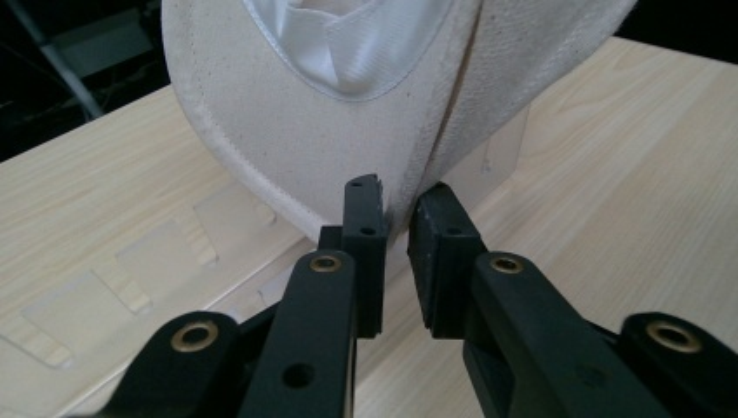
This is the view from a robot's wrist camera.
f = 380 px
**Question:** What's the camera depth reading for the spot at pixel (536, 366)? (in cm) Roughly is fine.
**Answer:** 5 centimeters from the camera.

**Question:** How far into the scene is the spot at pixel (674, 373), counting from the camera? (in cm) Roughly is fine.
**Answer:** Maybe 5 centimeters.

**Question:** How far away does the spot at pixel (312, 293) sit from the point where this was shot? (in cm) Roughly is fine.
**Answer:** Close to 7 centimeters.

**Question:** Distance of the spot at pixel (242, 357) from the lens? (in cm) Roughly is fine.
**Answer:** Somewhere near 6 centimeters.

**Question:** Between the spot at pixel (674, 373) and the spot at pixel (536, 366), how far is it? (in cm) Roughly is fine.
**Answer:** Estimated: 2 centimeters.

**Question:** Estimate how far from the lens the spot at pixel (516, 199) is. (in cm) Roughly is fine.
**Answer:** I'd estimate 25 centimeters.

**Question:** The spot at pixel (526, 349) — depth? (in cm) Roughly is fine.
**Answer:** The camera is 5 centimeters from the spot at pixel (526, 349).

